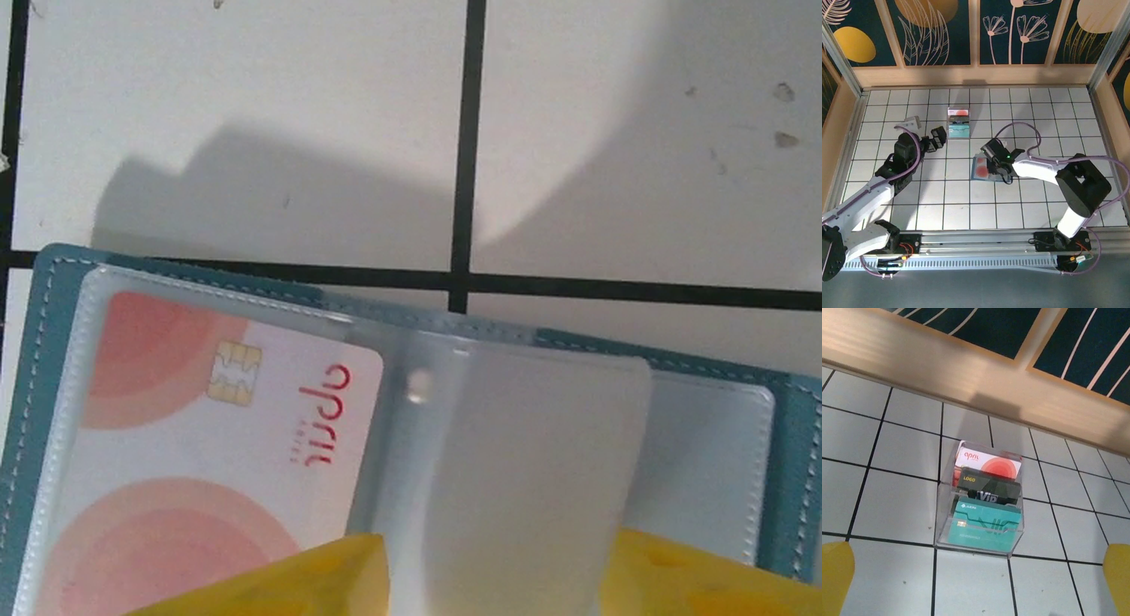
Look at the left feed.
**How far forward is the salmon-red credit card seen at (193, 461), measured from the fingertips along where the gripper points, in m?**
0.022 meters from the fingertips.

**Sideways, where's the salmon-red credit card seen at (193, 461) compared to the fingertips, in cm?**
I'd say 5.6 centimeters left.

